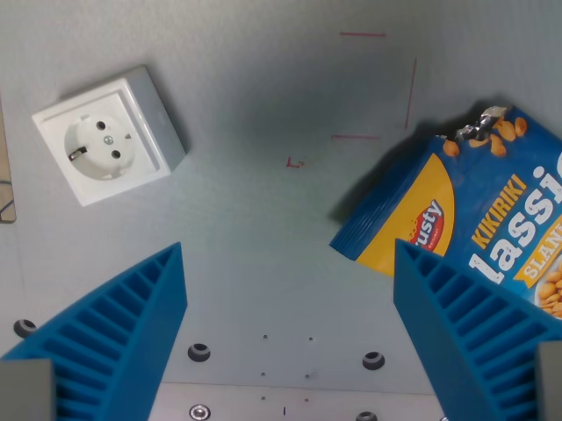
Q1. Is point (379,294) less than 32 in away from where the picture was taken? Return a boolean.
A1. true

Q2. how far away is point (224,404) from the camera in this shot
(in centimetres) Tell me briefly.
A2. Along the camera's viewing axis, point (224,404) is 44.9 cm out.

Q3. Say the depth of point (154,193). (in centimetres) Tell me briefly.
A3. The depth of point (154,193) is 37.6 cm.

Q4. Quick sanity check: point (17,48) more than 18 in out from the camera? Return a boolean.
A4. false

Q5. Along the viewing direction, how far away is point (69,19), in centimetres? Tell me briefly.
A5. Along the camera's viewing axis, point (69,19) is 33.0 cm out.

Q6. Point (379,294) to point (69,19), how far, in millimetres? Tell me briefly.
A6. The estimated distance from point (69,19) to point (379,294) is 283 mm.

